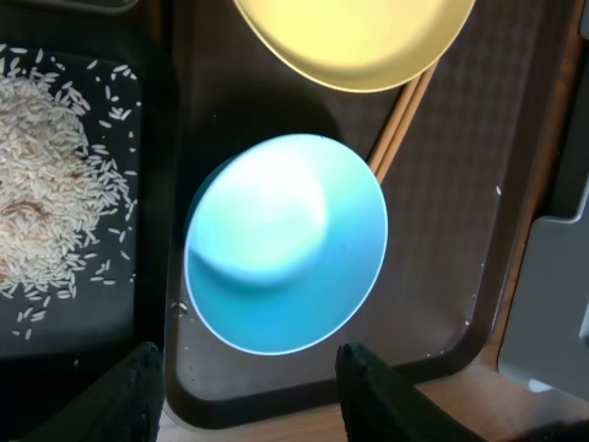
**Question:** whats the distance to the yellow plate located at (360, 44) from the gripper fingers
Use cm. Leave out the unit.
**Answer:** 21.8

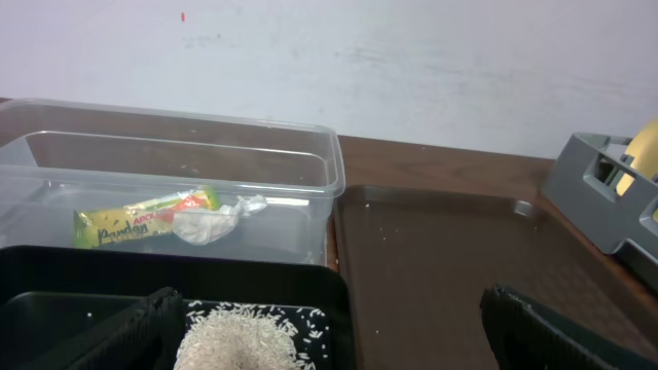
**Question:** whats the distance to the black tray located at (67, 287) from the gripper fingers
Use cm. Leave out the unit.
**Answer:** 27.5

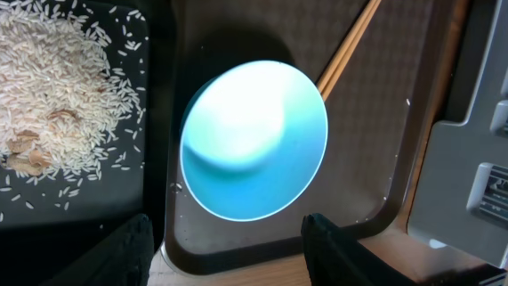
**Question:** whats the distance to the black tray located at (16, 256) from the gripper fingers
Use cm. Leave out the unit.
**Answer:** 18.2

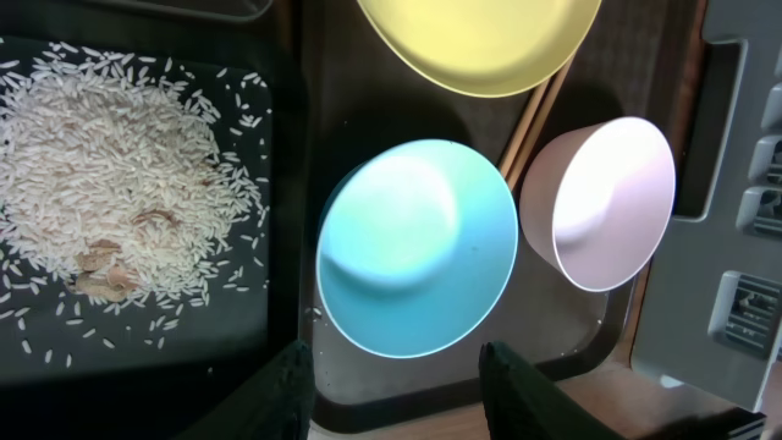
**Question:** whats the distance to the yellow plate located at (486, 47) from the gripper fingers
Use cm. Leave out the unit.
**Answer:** 21.6

